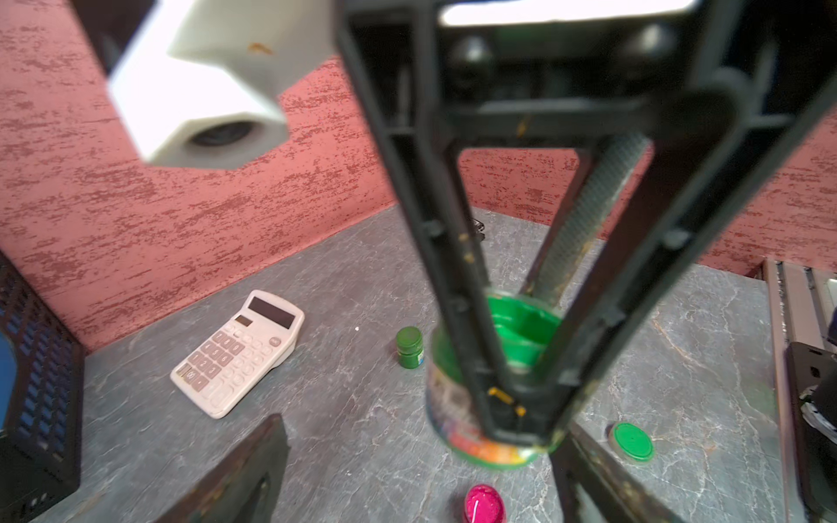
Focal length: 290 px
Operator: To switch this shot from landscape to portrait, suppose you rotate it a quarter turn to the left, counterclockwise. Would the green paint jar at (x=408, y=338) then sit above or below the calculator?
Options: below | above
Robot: above
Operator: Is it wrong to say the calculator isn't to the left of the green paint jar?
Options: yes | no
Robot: yes
